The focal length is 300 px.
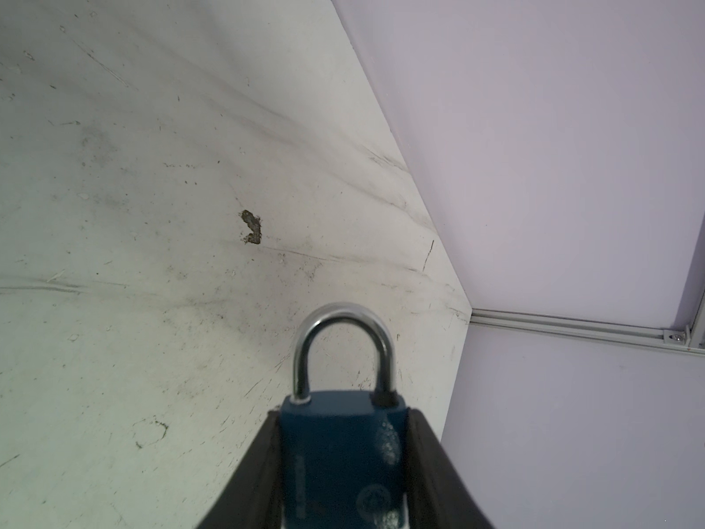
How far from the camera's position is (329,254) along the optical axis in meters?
0.362

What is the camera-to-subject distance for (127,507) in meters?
0.207

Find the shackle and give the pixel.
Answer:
(343, 349)

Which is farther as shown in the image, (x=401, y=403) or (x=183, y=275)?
(x=183, y=275)

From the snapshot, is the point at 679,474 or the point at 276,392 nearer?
the point at 276,392

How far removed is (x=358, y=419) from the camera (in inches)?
3.30

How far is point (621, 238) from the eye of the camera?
47.2 centimetres

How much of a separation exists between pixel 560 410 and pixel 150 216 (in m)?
0.753

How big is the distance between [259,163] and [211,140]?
0.154 ft

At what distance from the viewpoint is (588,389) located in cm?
60.5

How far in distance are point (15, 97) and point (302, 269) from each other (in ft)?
0.767

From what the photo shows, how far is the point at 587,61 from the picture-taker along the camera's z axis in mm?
329

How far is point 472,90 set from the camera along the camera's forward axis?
398mm

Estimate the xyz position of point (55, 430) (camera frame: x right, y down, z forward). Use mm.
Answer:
(-182, 94, 178)

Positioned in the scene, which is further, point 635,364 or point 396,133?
point 635,364

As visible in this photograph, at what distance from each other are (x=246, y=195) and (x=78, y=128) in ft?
0.393

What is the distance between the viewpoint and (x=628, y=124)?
35.7 centimetres

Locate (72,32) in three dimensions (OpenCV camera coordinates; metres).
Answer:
(-0.176, -0.137, 0.180)
